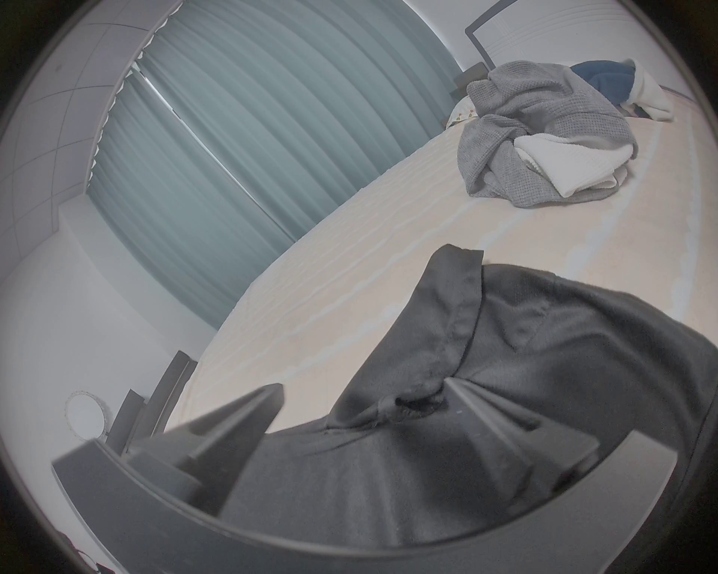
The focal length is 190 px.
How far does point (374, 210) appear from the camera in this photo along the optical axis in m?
0.47

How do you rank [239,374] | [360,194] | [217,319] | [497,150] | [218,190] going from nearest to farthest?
1. [497,150]
2. [239,374]
3. [360,194]
4. [218,190]
5. [217,319]

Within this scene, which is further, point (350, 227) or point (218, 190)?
point (218, 190)

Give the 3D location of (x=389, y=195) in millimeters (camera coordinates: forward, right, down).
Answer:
(487, 85, -245)

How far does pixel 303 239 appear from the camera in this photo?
3.177ft

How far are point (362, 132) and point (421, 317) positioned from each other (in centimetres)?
135.0

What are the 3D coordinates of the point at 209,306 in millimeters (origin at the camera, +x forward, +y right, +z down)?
(1823, -1643, 218)

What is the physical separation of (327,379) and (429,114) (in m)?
1.55

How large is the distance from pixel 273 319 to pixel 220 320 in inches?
83.27

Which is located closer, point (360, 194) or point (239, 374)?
point (239, 374)

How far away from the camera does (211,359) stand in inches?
22.01

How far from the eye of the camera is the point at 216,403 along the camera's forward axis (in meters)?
0.29

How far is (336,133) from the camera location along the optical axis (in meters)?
1.03

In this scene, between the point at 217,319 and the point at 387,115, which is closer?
the point at 387,115

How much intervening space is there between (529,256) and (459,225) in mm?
96

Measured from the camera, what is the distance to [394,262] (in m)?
0.24

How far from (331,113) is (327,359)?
139.7 centimetres

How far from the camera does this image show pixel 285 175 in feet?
3.83

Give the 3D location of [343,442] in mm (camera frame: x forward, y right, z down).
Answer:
(107, -10, 102)

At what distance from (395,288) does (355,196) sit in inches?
32.24

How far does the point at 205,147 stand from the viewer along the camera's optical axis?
979mm

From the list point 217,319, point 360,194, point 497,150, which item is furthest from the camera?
point 217,319

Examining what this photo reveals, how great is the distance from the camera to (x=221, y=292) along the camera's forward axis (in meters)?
1.71
